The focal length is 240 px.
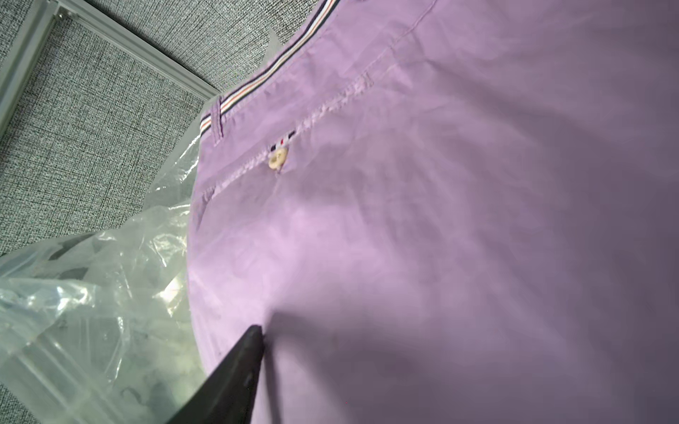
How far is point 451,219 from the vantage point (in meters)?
0.072

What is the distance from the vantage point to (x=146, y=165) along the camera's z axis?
0.706m

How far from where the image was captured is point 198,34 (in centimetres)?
57.3

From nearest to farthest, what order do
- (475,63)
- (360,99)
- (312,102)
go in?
(475,63) → (360,99) → (312,102)

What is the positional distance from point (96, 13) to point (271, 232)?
845 mm

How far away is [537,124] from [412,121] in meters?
0.038

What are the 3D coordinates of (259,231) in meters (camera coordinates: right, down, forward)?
(-0.033, 0.011, 0.109)

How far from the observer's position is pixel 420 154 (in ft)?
0.278

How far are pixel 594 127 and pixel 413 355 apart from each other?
79 millimetres

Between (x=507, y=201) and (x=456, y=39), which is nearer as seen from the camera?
(x=507, y=201)

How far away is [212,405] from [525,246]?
0.089 metres

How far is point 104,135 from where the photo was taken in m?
0.633

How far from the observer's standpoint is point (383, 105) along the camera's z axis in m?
0.105

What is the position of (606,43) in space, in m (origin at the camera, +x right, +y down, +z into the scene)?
(0.088, -0.048, 0.075)

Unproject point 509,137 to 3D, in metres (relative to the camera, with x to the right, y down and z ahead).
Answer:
(0.055, -0.020, 0.074)

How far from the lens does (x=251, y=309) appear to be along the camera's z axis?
3.95 inches

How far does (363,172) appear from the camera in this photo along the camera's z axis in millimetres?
93

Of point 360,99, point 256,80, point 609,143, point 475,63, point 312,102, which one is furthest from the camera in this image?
point 256,80

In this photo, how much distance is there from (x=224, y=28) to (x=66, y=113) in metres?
0.442

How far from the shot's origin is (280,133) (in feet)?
0.489

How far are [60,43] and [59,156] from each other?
9.79 inches

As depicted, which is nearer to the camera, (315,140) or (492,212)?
(492,212)

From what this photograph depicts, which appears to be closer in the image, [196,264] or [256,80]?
[196,264]
